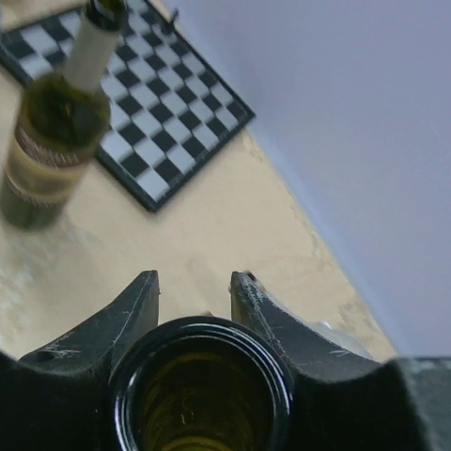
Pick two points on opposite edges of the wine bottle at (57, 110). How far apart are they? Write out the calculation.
Actual span ~ 6.9 cm
Opposite edges: (22, 101), (109, 124)
Span in the image = sqrt((109 - 22)**2 + (124 - 101)**2) = 90 px
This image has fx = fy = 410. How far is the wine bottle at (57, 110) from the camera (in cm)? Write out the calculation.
Depth = focal length * actual span / span in the image = 410 * 6.9 / 90 = 31.4 cm
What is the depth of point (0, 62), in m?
0.523
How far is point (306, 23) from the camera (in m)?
0.624
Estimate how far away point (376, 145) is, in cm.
62.2
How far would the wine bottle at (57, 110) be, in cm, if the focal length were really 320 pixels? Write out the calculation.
Depth = focal length * actual span / span in the image = 320 * 6.9 / 90 = 24.5 cm
